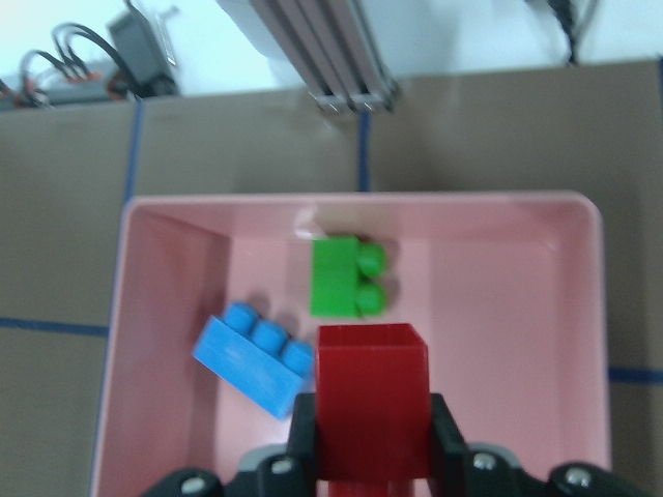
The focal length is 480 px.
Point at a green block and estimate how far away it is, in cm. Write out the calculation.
Location: (344, 292)
Edges: (348, 237), (348, 316)
Size in the image = 316 − 237 = 79 px
Actual size ≈ 6.3 cm
Depth = focal length × actual size ÷ size in the image = 480 × 6.3 ÷ 79 = 38.3 cm
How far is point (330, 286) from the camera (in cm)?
38.3
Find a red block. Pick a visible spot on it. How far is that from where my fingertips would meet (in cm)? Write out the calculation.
Where the fingertips would meet: at (370, 425), depth ≈ 16.0 cm
Red block: at (371, 378), depth ≈ 13.4 cm
Forward = object depth − fingertip depth = 13.4 − 16.0 = -2.6 cm
Right of the fingertips ≈ -0.1 cm
Down from the fingertips ≈ -2.3 cm
Straight-line distance = √(forward² + right² + down²) = √((-2.6)² + (-0.1)² + (-2.3)²) = 3.5 cm
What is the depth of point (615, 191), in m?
0.366
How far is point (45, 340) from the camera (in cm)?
49.1
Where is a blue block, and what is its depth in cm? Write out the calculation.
Location: (267, 367)
Edges: (206, 324), (303, 387)
Size in the image = √((303 − 206)² + (387 − 324)²) = 116 px
Actual size ≈ 9.9 cm
Depth = focal length × actual size ÷ size in the image = 480 × 9.9 ÷ 116 = 41.0 cm
